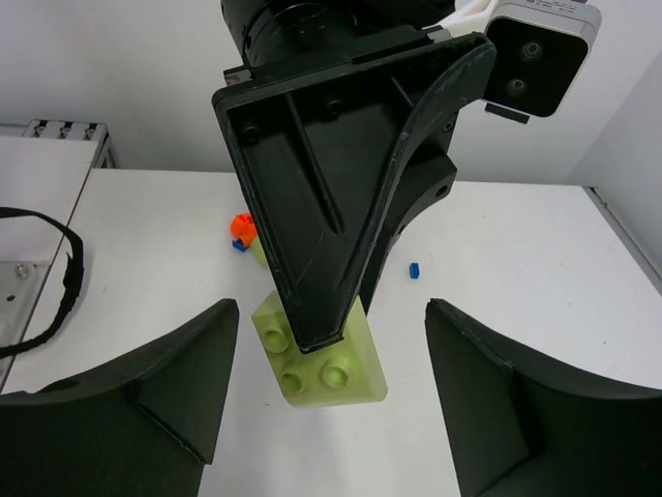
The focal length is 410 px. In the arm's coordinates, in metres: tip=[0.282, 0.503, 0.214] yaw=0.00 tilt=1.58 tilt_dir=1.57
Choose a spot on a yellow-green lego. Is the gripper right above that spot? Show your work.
Yellow-green lego: pixel (336, 375)
Spot straight below the gripper: (331, 312)
Gap right in the image ≈ 0.001 m
Gap up in the image ≈ -0.027 m
Image right, in the arm's axes = (cos(yaw), sin(yaw)) = (cos(0.00), sin(0.00)) = (1.000, 0.000)
Image up, in the arm's axes = (-sin(yaw), cos(yaw)) = (0.000, 1.000)
Move = gap right * image right + gap up * image up = 0.001 * (1.000, 0.000) + (-0.027) * (0.000, 1.000) = (0.001, -0.027) m
Goal = tip + move = (0.282, 0.503) + (0.001, -0.027) = (0.283, 0.476) m
Length of the move = sqrt(0.001^2 + (-0.027)^2) = 0.027 m
Lined up (within 0.02 m)? 0.027 >= 0.02, so no
